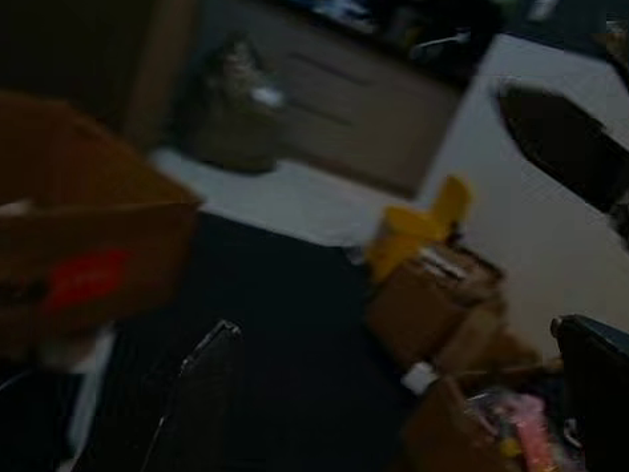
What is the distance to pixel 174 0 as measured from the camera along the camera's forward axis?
0.958 m

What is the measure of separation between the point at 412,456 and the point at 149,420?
3.295 ft

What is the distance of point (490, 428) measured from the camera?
0.870 metres

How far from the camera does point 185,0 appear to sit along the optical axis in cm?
96.5

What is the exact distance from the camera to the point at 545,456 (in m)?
0.822

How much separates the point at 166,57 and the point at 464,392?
2.660 feet

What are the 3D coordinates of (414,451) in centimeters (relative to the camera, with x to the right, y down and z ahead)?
(18.5, 40.1, 97.6)

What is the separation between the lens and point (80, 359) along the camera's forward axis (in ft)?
3.476

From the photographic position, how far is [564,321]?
0.345 ft

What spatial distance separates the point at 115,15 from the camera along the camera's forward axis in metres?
0.969

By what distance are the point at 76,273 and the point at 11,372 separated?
49.5 cm

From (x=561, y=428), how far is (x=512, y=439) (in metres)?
0.184

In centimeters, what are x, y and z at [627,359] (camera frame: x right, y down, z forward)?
(4.9, 1.9, 8.1)

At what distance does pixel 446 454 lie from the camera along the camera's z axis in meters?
0.920

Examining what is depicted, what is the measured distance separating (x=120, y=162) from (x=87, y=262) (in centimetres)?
25.8

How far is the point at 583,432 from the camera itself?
93mm

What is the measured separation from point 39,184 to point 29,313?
0.347m

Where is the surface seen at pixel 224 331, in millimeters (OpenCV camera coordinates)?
(-17, 18, 105)
